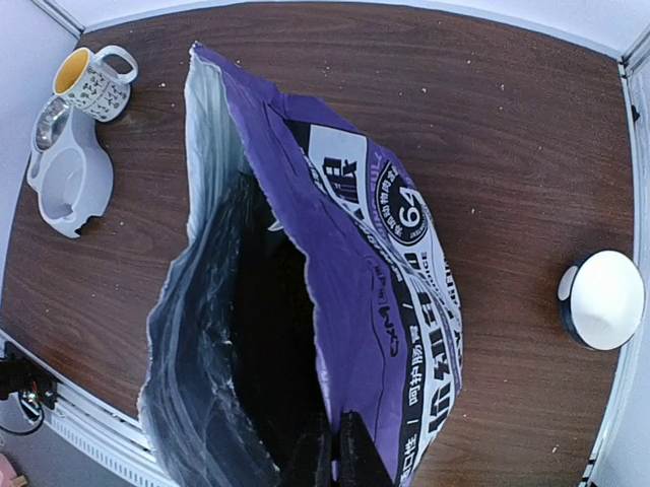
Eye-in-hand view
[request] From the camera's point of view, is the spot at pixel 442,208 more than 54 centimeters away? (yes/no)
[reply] No.
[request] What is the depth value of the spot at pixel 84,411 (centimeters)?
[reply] 43.0 centimeters.
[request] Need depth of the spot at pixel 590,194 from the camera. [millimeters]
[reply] 361 millimeters.
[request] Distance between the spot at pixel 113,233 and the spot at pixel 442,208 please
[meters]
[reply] 0.473 meters.
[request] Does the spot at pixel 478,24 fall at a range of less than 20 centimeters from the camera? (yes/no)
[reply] No.
